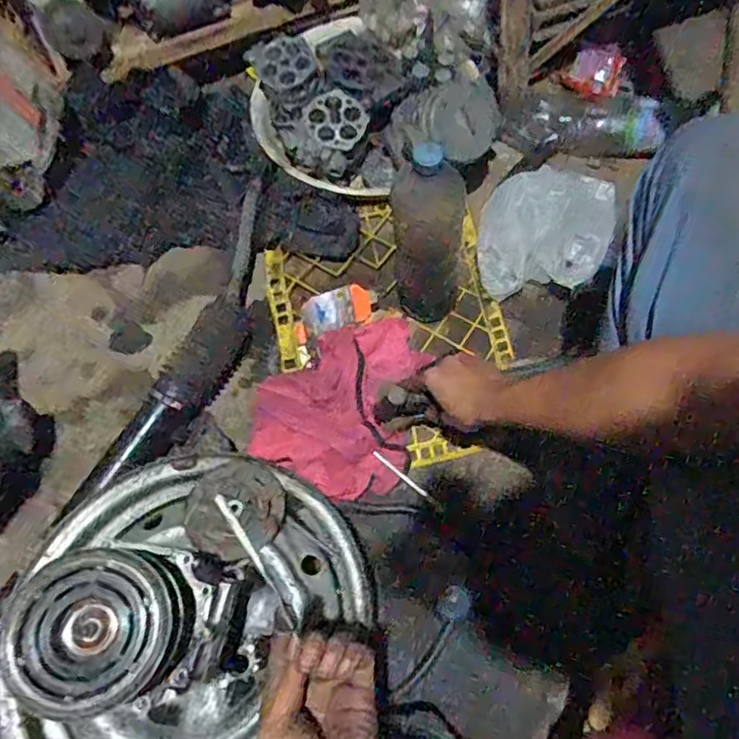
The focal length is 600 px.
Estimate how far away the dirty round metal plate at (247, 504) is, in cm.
63.4
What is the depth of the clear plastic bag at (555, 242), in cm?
90.1
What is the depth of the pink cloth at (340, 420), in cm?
80.5
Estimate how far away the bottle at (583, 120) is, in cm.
99.0
